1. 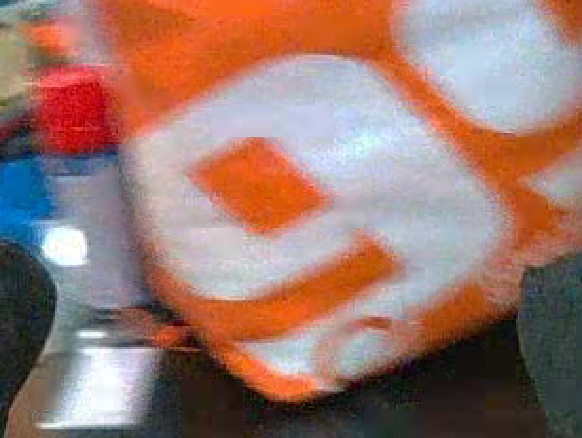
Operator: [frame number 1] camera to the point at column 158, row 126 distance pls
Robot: 40.2 cm
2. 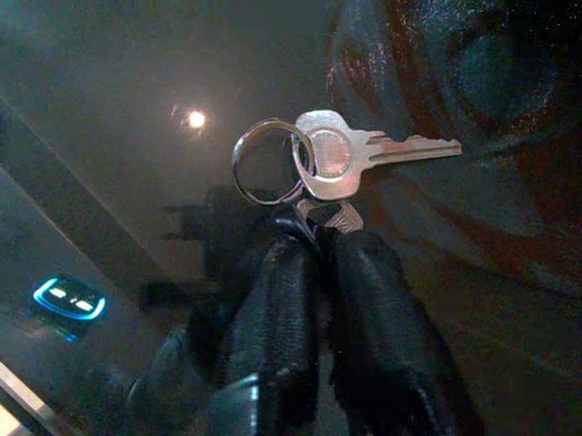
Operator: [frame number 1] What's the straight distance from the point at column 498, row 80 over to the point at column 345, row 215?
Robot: 10.3 cm
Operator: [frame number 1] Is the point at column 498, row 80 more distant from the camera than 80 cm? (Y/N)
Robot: N
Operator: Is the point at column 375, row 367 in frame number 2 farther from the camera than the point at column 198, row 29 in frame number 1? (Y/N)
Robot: N
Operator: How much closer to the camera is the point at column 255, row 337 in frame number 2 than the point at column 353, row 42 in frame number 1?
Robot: 31.6 cm
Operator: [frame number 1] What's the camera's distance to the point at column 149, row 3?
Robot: 37.8 cm
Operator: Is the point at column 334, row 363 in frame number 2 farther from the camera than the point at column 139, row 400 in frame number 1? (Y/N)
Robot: N
